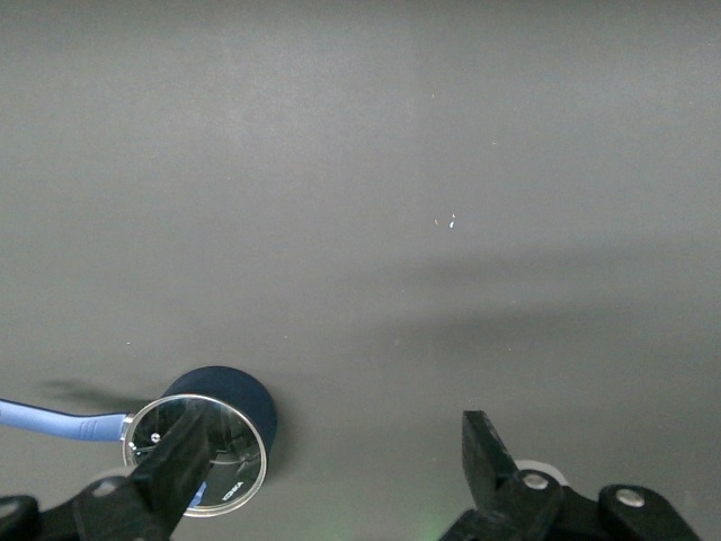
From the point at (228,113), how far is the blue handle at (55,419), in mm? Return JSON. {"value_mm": 421}
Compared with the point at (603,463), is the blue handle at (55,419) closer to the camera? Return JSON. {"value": true}
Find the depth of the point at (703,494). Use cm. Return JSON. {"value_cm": 61.6}
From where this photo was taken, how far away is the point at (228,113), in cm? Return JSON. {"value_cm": 49.9}
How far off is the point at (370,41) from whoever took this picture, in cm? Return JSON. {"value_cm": 47.8}
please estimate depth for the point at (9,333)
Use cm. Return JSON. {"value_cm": 57.3}
